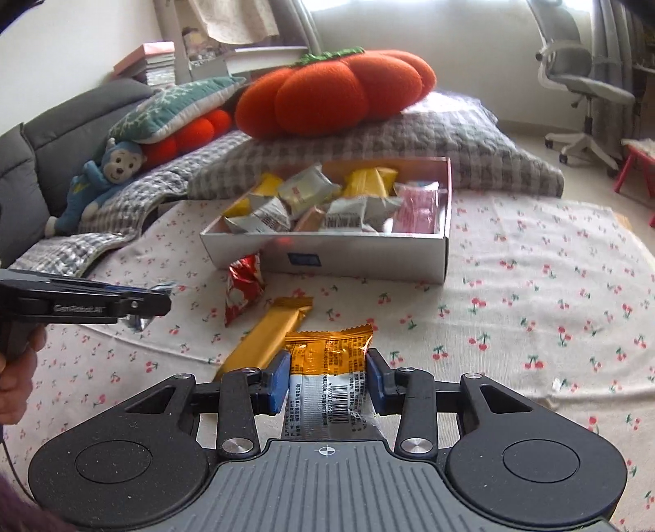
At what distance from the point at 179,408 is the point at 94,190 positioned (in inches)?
31.00

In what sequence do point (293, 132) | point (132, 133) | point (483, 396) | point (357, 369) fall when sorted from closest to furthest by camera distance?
point (483, 396) < point (357, 369) < point (293, 132) < point (132, 133)

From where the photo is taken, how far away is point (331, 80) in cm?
36.9

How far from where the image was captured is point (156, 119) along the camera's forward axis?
570 millimetres

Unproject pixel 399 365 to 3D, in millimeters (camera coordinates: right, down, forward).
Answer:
(47, 55, 194)

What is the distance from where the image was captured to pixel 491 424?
59 millimetres

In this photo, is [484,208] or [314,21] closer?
[484,208]

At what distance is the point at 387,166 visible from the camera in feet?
1.27

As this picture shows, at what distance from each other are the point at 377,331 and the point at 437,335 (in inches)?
1.74

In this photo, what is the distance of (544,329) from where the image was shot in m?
0.19

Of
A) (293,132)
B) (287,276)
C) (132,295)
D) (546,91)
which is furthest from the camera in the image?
(546,91)

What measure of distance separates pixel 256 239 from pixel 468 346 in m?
0.21

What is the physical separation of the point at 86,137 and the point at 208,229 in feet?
2.87

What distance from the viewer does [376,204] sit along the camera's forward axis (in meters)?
0.27

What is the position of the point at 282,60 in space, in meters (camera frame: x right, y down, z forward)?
(-0.280, -1.361, 1.496)

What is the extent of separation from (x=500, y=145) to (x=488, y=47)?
1.89 m

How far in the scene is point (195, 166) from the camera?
1.994ft

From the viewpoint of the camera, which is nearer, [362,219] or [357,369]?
[357,369]

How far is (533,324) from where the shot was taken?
0.19m

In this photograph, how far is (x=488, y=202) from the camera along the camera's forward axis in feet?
1.11

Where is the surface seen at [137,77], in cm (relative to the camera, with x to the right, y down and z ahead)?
(-82.1, -88.7, 89.8)

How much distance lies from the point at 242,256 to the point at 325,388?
0.712 ft

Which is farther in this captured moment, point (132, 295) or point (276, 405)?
point (132, 295)
